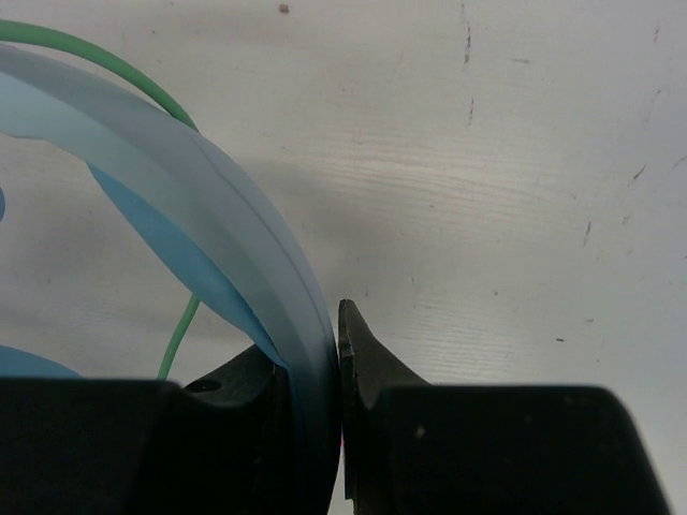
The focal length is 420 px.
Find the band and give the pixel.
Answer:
(215,215)

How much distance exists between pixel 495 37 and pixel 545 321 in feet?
0.576

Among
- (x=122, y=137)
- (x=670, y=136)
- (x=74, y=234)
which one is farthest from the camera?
(x=74, y=234)

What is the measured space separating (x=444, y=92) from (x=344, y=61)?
2.50 inches

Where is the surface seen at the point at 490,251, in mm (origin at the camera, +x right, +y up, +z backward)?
(92, 8, -263)

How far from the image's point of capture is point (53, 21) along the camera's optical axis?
0.261 metres

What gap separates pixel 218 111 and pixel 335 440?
225mm

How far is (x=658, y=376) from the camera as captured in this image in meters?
0.267

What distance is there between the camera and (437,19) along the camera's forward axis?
24.4 centimetres

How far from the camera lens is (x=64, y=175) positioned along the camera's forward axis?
0.277 meters

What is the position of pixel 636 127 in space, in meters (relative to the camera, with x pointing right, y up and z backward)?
(0.172, 0.081, -0.245)

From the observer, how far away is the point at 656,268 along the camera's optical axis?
0.256 meters

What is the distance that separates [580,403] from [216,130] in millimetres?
269

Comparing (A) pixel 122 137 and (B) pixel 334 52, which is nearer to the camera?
(A) pixel 122 137

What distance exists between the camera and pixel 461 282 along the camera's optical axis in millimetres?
267

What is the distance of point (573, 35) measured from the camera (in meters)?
0.240

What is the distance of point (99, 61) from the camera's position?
258 millimetres

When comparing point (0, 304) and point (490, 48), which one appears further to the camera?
point (0, 304)
